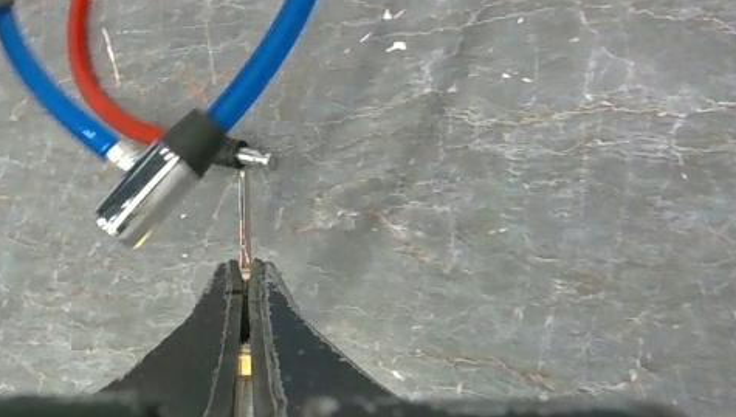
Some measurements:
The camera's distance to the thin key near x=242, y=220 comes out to thirty-five centimetres.
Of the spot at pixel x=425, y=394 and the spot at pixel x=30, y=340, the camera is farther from the spot at pixel x=30, y=340.
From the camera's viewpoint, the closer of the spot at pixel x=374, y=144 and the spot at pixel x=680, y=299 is the spot at pixel x=680, y=299.
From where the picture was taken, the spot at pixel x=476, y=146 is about thirty-three centimetres away.
